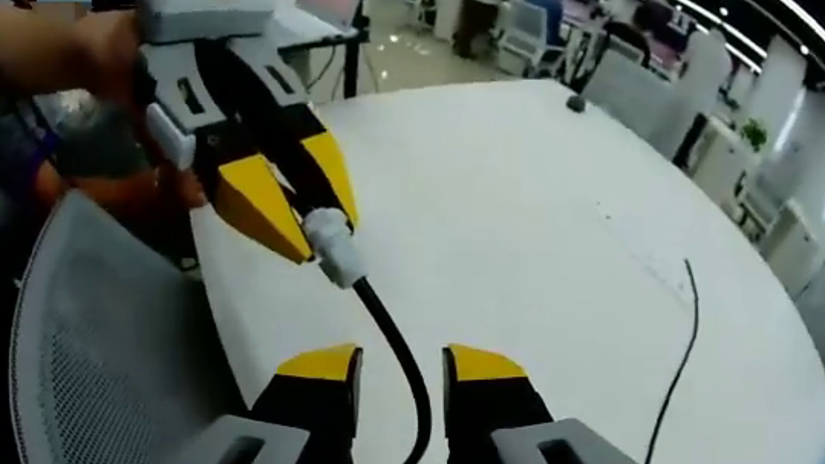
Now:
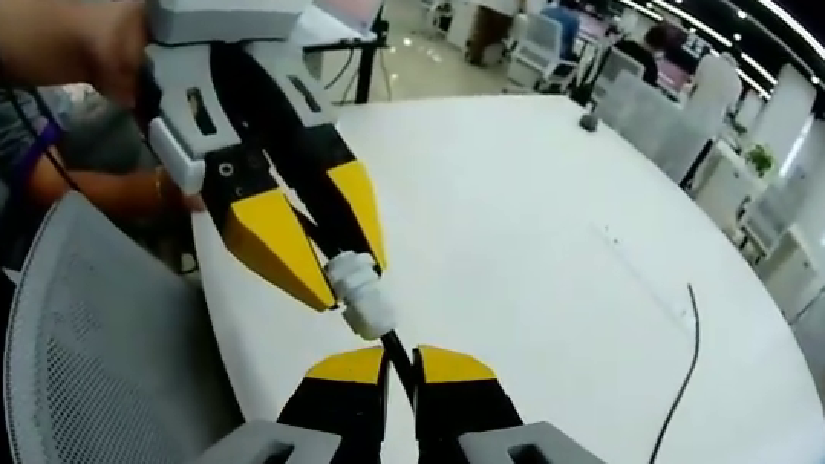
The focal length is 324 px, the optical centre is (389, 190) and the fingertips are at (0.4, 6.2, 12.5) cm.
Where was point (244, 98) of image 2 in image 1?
[227, 86]
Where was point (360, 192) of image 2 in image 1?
[331, 158]
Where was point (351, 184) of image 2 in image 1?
[323, 152]
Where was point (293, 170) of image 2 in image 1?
[272, 144]
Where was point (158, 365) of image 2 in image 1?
[159, 353]
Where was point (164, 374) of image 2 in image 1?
[166, 362]
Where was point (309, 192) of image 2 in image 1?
[287, 162]
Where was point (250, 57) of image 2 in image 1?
[231, 51]
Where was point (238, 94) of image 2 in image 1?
[222, 82]
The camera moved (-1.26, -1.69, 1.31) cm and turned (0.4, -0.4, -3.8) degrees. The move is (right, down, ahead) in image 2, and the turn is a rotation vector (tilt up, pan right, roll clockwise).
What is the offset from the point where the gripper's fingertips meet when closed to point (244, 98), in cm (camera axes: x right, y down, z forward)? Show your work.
Same point in image 1: (227, 86)
Lens distortion: too large to triangulate
Depth by eye ≈ 13.9 cm
Right of the camera ≈ -6.9 cm
Down from the camera ≈ -4.4 cm
From the fingertips = (right, down, depth) - fingertips = (-6.9, -4.4, 13.9) - (0.4, 6.2, 12.5) = (-7.3, -10.6, 1.4) cm
Between the fingers? no
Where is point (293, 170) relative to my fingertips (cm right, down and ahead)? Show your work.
Same point in image 1: (272, 144)
Lens distortion: too large to triangulate
Depth by eye ≈ 13.6 cm
Right of the camera ≈ -4.2 cm
Down from the camera ≈ -0.9 cm
From the fingertips = (right, down, depth) - fingertips = (-4.2, -0.9, 13.6) - (0.4, 6.2, 12.5) = (-4.6, -7.1, 1.1) cm
Between the fingers? no
